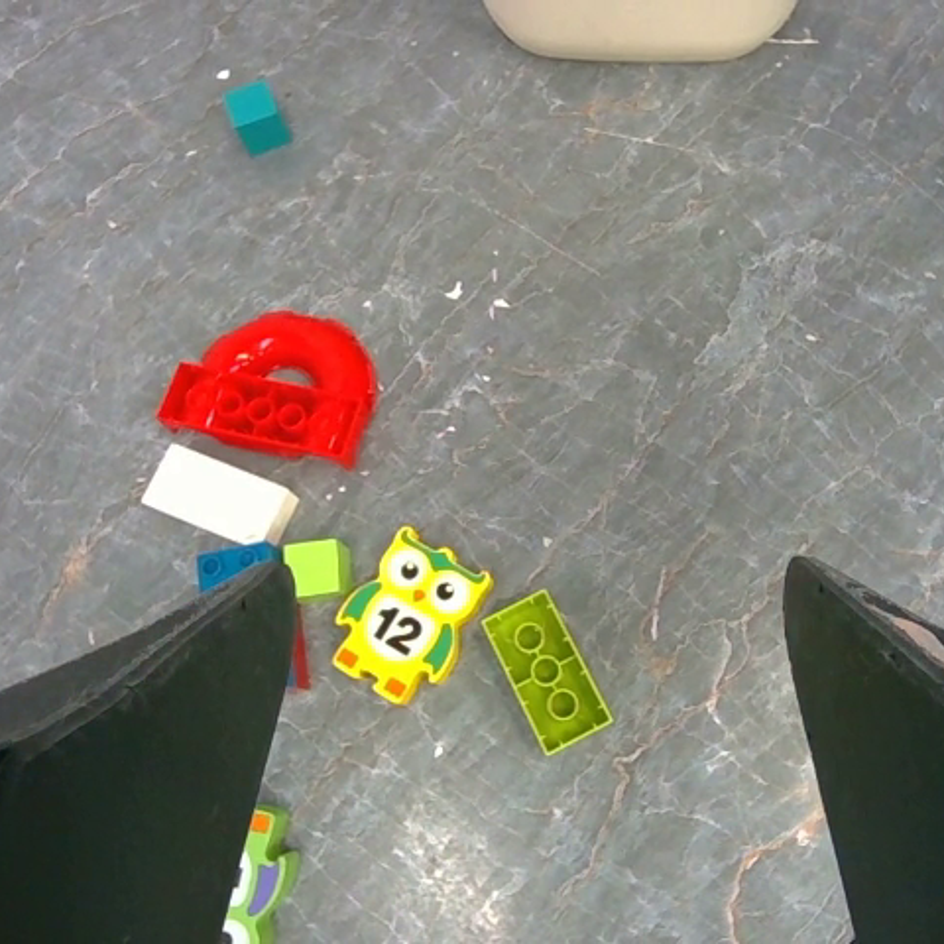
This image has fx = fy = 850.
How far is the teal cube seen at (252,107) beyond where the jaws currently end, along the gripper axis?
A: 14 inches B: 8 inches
A
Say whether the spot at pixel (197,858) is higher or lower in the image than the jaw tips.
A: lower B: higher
A
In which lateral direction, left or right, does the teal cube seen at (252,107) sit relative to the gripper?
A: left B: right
A
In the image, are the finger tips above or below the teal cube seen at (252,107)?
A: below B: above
A
